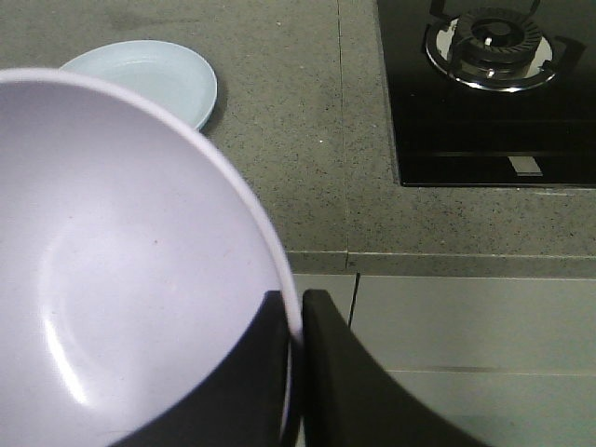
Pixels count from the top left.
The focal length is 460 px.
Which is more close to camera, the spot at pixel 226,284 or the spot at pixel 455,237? The spot at pixel 226,284 is in front.
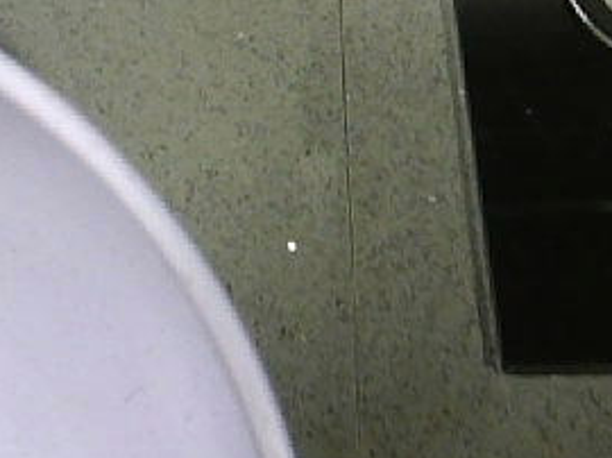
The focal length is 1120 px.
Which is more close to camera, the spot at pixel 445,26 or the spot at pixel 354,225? The spot at pixel 354,225 is in front.
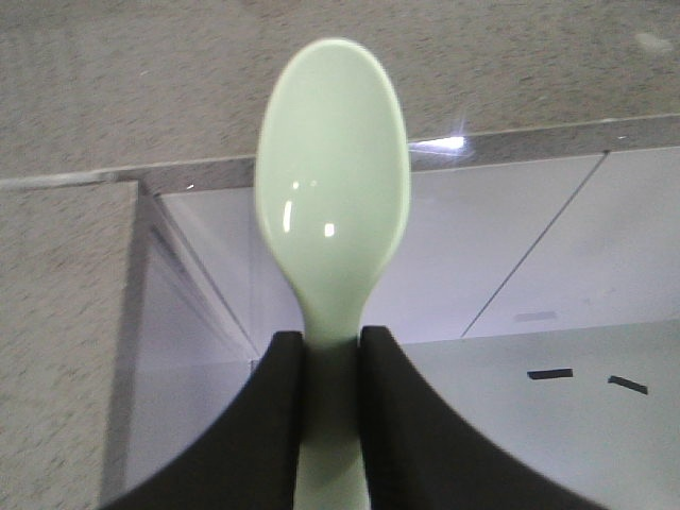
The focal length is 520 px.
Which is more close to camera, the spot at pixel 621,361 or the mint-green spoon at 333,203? The mint-green spoon at 333,203 is in front.
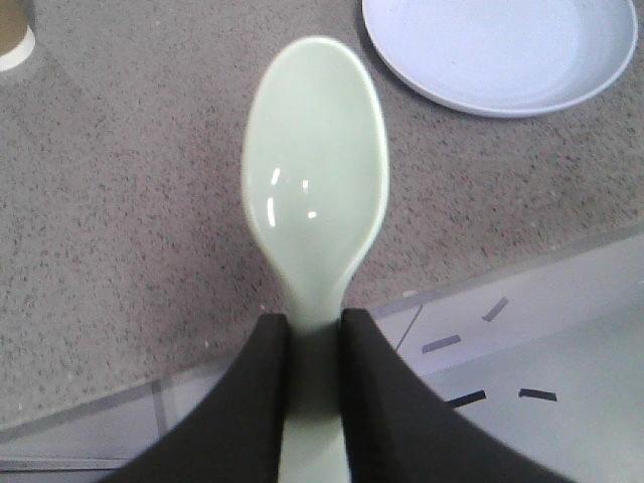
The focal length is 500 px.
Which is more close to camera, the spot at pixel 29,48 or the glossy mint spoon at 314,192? The glossy mint spoon at 314,192 is in front.
